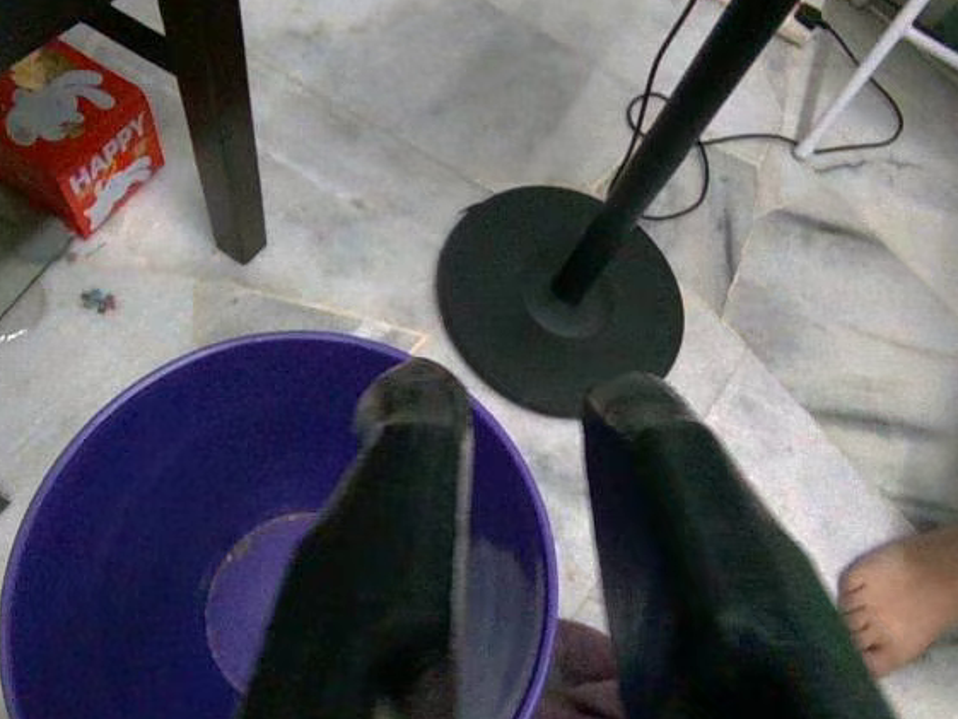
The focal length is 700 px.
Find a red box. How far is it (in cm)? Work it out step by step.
Pixel: (62, 130)
Opposite edges: (8, 185), (118, 76)
Size in the image = sqrt((118 - 8)^2 + (185 - 76)^2) = 155 px
Real size ≈ 15.2 cm
Depth = focal length * real size / size in the image = 700 * 15.2 / 155 = 68.6 cm
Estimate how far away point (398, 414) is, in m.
0.08
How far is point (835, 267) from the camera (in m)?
0.90
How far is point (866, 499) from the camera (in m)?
0.79
